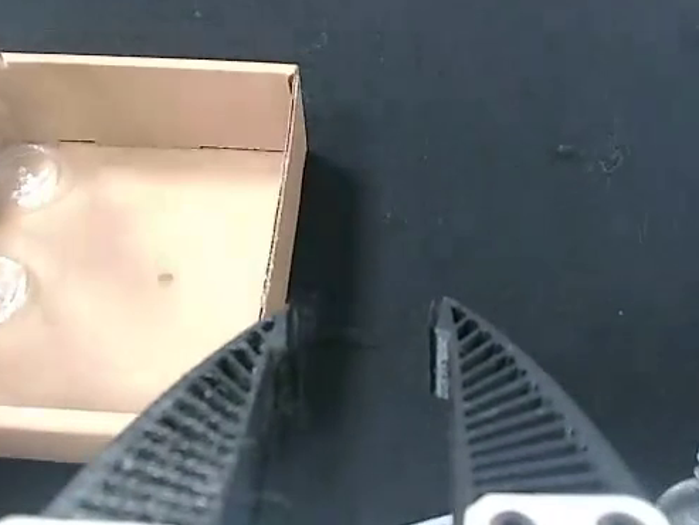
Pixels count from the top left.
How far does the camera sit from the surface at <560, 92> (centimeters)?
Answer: Somewhere near 31.0 cm.
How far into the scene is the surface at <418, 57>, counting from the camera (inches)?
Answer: It's roughly 12.8 in from the lens.
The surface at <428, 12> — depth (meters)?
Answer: The camera is 0.340 m from the surface at <428, 12>.
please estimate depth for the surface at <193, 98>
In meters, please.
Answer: I'd say 0.271 m.
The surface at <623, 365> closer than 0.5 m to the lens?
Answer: yes
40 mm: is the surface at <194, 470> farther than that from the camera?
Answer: yes
